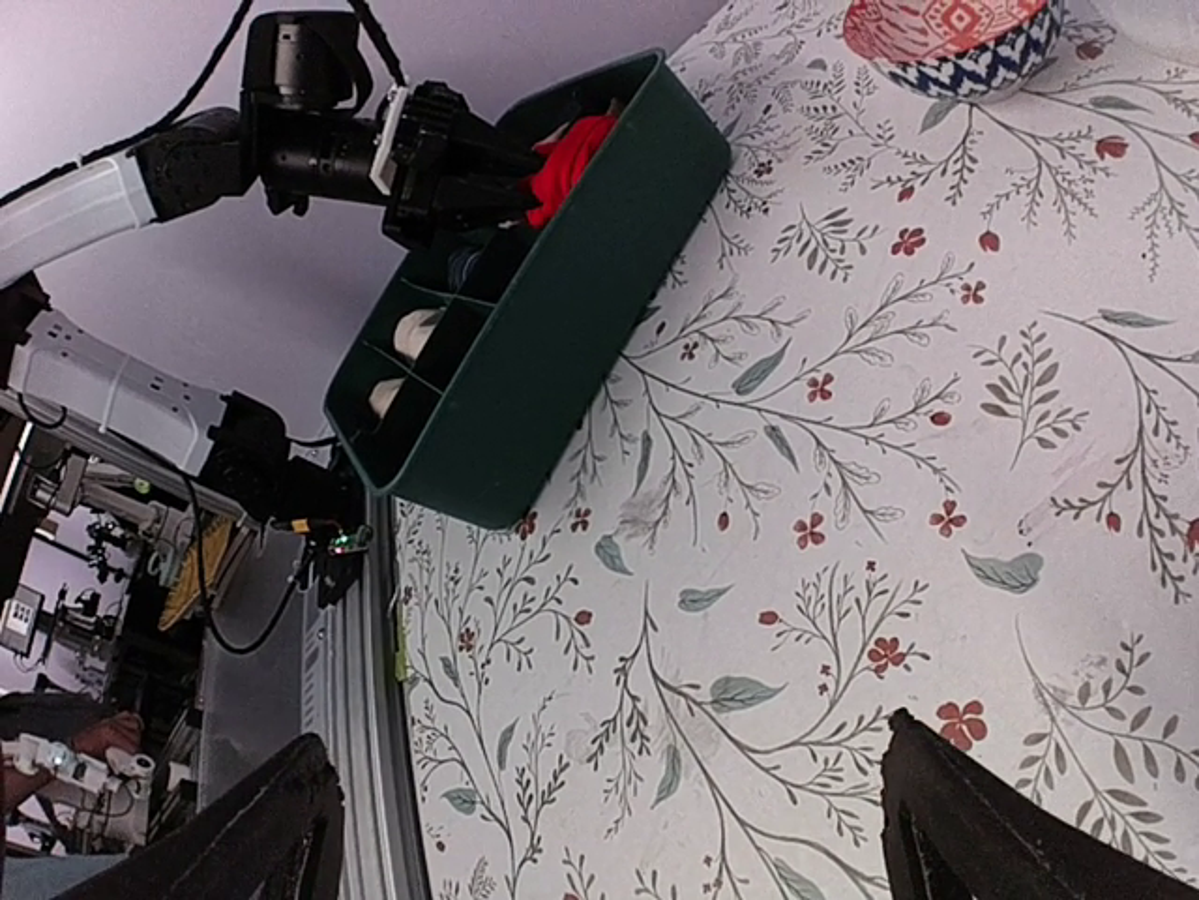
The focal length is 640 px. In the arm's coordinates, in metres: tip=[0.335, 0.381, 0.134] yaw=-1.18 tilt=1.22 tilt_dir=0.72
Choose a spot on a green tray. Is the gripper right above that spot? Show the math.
Green tray: pixel (489, 407)
Going straight down, the gripper lands at: (882, 789)
Error right in the picture ≈ -0.138 m
Error up in the picture ≈ 0.202 m
Picture right, in the arm's axes = (cos(yaw), sin(yaw)) = (cos(-1.18), sin(-1.18)) = (0.381, -0.925)
Picture up, in the arm's axes = (-sin(yaw), cos(yaw)) = (0.925, 0.381)
Move = error right × picture right + error up × picture up = -0.138 × (0.381, -0.925) + 0.202 × (0.925, 0.381) = (0.134, 0.205) m
Goal = tip + move = (0.335, 0.381) + (0.134, 0.205) = (0.469, 0.586) m
Length of the move = √(0.134² + 0.205²) = 0.245 m
Lined up (within 0.02 m)? 0.245 ≥ 0.02, so no
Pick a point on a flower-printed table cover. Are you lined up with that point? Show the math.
Flower-printed table cover: pixel (875, 473)
Going straight down, the gripper lands at: (882, 789)
Error right in the picture ≈ 0.023 m
Error up in the picture ≈ 0.109 m
Picture right, in the arm's axes = (cos(yaw), sin(yaw)) = (cos(-1.18), sin(-1.18)) = (0.381, -0.925)
Picture up, in the arm's axes = (-sin(yaw), cos(yaw)) = (0.925, 0.381)
Move = error right × picture right + error up × picture up = 0.023 × (0.381, -0.925) + 0.109 × (0.925, 0.381) = (0.110, 0.020) m
Goal = tip + move = (0.335, 0.381) + (0.110, 0.020) = (0.445, 0.401) m
Length of the move = √(0.110² + 0.020²) = 0.112 m
Lined up (within 0.02 m)? 0.112 ≥ 0.02, so no
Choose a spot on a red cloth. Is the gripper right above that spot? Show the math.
Red cloth: pixel (568, 154)
Going straight down, the gripper lands at: (882, 789)
Error right in the picture ≈ -0.056 m
Error up in the picture ≈ 0.336 m
Picture right, in the arm's axes = (cos(yaw), sin(yaw)) = (cos(-1.18), sin(-1.18)) = (0.381, -0.925)
Picture up, in the arm's axes = (-sin(yaw), cos(yaw)) = (0.925, 0.381)
Move = error right × picture right + error up × picture up = -0.056 × (0.381, -0.925) + 0.336 × (0.925, 0.381) = (0.289, 0.180) m
Goal = tip + move = (0.335, 0.381) + (0.289, 0.180) = (0.624, 0.561) m
Length of the move = √(0.289² + 0.180²) = 0.340 m
Lined up (within 0.02 m)? 0.340 ≥ 0.02, so no
